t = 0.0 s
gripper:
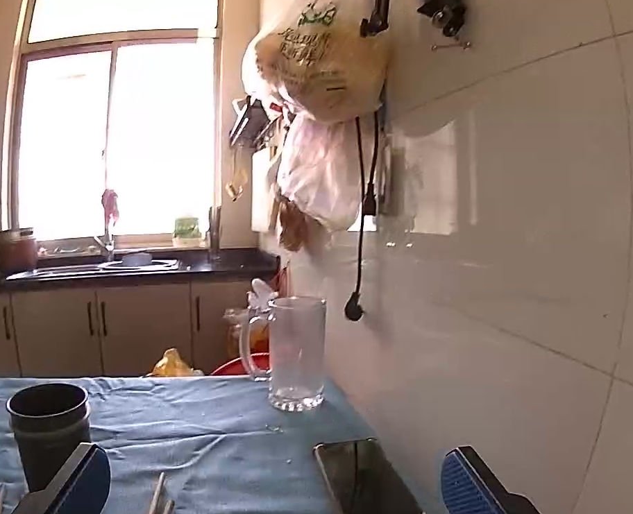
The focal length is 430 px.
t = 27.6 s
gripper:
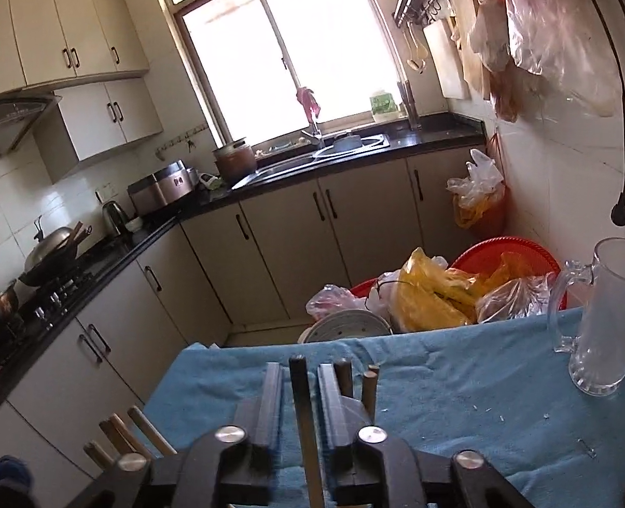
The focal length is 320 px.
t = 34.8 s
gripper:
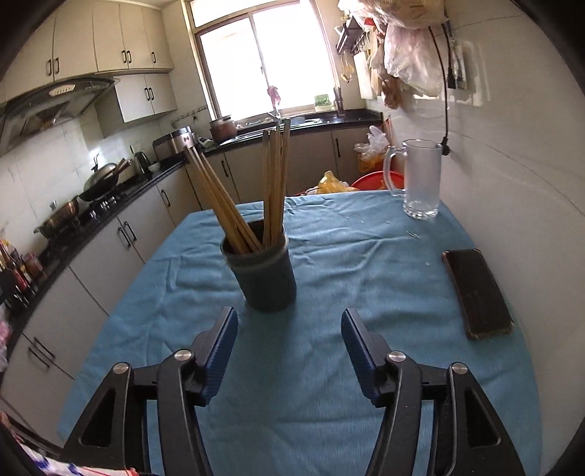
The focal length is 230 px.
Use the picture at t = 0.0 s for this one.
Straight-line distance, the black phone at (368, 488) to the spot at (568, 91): 0.440 metres.
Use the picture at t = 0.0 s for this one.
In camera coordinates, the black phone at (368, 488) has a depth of 0.369 metres.
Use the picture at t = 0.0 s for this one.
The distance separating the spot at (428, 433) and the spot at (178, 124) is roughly 2.022 metres.
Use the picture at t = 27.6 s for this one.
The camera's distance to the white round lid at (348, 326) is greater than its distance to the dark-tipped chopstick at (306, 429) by 0.690 metres.
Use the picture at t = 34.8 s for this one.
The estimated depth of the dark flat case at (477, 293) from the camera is 0.225 metres.
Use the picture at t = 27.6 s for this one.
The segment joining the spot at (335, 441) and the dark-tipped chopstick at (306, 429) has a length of 0.035 metres.
